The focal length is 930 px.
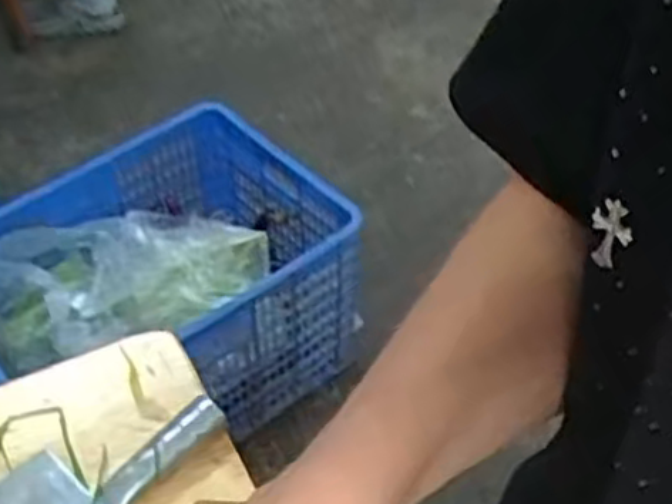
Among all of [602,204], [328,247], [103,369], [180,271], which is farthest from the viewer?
[180,271]

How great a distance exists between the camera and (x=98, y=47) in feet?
8.439

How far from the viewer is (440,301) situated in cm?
38.5

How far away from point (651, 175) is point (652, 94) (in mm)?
30

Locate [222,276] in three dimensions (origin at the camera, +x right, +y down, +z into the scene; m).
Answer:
(-0.191, 0.042, 1.568)

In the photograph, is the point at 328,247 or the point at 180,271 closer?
the point at 328,247

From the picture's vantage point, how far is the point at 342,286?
1.540 metres

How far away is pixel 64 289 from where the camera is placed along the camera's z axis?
4.826 feet

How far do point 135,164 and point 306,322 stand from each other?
41.9 cm

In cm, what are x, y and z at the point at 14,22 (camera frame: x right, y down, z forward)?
(-73.5, -52.7, 211.7)

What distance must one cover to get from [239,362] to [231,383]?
0.147 ft

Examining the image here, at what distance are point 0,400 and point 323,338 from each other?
86.9cm

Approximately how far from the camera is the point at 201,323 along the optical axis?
1.341 m

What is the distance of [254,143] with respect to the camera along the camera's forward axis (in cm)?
162.3

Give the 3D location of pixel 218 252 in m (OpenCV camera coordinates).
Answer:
(-0.200, 0.001, 1.583)

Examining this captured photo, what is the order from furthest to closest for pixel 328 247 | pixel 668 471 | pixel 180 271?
pixel 180 271 > pixel 328 247 > pixel 668 471

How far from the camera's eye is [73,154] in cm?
215.7

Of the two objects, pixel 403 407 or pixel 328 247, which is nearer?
pixel 403 407

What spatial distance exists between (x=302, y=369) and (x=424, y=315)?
1227 mm

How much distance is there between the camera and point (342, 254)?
1.468m

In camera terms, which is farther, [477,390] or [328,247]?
[328,247]

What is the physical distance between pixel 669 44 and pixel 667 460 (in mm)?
127

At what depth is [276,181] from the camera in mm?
1623
